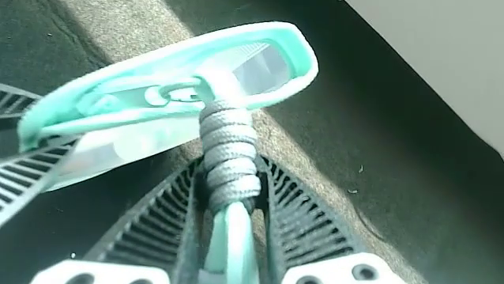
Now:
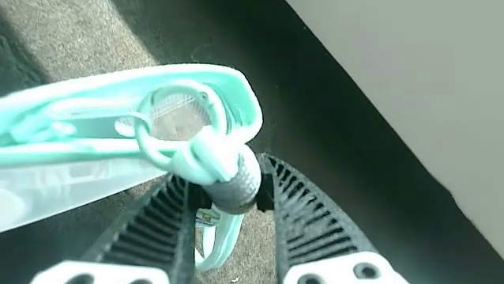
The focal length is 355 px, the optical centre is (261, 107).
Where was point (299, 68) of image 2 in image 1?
[335, 38]
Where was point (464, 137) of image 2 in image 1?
out of view
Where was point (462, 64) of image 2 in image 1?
out of view
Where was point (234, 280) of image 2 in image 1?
hidden
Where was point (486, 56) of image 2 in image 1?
out of view
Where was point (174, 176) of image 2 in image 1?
on the gripper
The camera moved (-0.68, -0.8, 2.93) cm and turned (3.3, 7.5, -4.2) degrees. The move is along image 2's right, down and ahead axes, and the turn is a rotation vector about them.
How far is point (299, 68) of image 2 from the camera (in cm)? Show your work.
In image 1: (335, 38)
Lens distortion: small
With the camera's turn undone = (335, 38) rotated by (-3.3, -7.5, 4.2) degrees = (291, 64)
Parallax in x = 291 - 299 = -8 px, too small to triangulate
Depth by eye: about 43.2 cm
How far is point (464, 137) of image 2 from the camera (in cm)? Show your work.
In image 1: out of view, so can't triangulate
Depth by eye: about 36.5 cm
